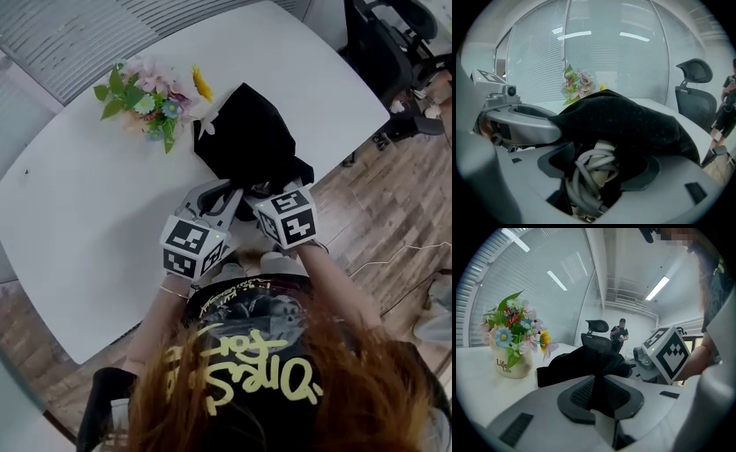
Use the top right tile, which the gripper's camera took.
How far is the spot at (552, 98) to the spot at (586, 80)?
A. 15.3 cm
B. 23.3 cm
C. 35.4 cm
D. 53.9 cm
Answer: D
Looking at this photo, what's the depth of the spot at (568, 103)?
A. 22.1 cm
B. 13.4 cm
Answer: A
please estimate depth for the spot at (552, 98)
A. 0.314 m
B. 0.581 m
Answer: B
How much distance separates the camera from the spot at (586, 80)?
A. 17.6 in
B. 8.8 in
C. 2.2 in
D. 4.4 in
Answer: B
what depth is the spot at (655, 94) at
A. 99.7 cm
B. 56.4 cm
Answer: B
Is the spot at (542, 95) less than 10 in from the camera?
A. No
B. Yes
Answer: A
